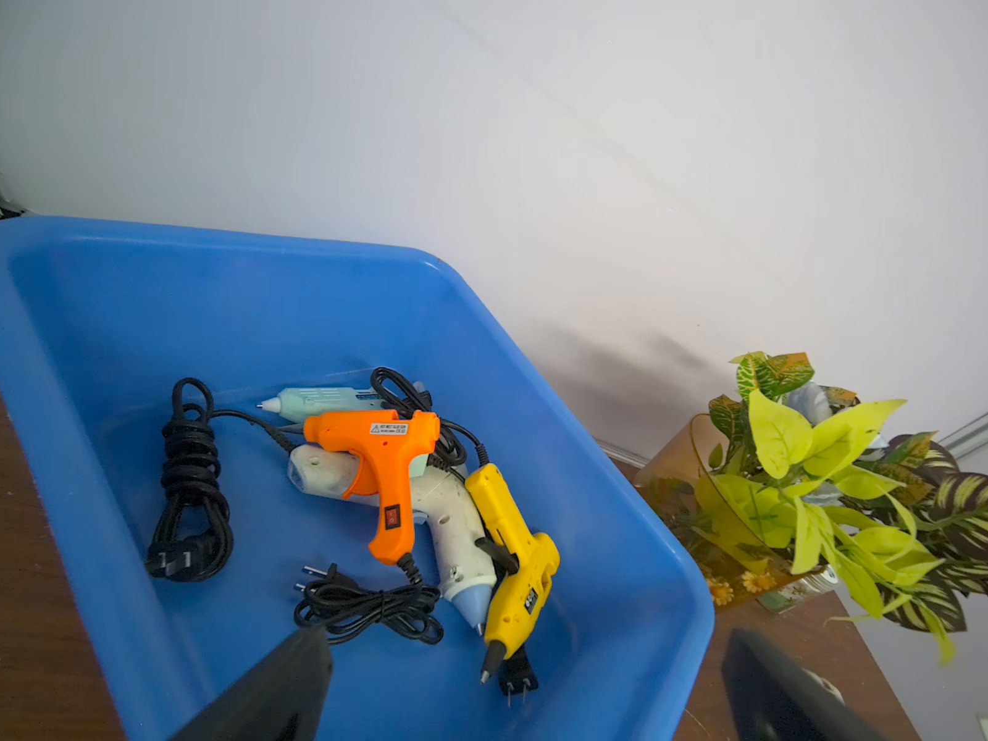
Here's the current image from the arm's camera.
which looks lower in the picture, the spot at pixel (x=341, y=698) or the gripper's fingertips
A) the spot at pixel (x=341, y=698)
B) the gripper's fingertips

A

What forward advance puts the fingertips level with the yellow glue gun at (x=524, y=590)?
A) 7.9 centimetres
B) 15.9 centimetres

B

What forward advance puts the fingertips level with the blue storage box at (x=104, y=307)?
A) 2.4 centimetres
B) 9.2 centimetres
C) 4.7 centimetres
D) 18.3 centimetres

D

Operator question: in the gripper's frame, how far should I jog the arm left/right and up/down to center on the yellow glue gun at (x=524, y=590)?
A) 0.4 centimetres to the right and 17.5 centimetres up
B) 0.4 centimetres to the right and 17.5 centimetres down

B

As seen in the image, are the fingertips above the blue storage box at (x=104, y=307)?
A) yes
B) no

B

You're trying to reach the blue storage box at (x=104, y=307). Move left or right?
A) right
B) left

B

